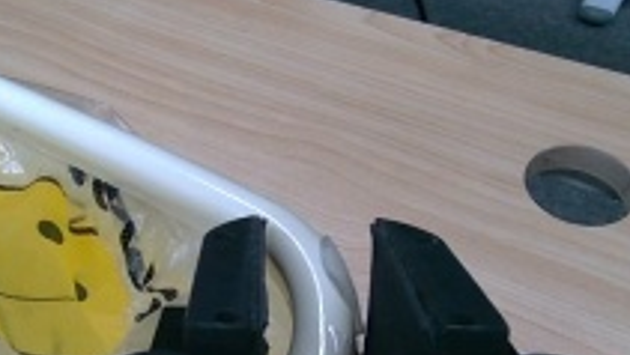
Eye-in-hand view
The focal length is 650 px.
How far is it from the surface at [240, 153] over to the surface at [568, 234]? Round it. Answer: 0.16 m.
I'd like the distance from the camera to the surface at [228, 105]. Round it. Answer: 0.36 m.
What is the distance between the camera and the surface at [240, 153]? Round it. Answer: 0.34 m.
Say the depth of the surface at [156, 49]. Round it. Answer: 0.40 m.
Estimate the real-world distance between the surface at [156, 49] and the surface at [419, 299]. Round it. Answer: 0.35 m.
Is the surface at [568, 234] or the surface at [398, 58] the nearer one? Answer: The surface at [568, 234].
I want to know how far the surface at [419, 299] is from the camera. Round it. Answer: 0.08 m.
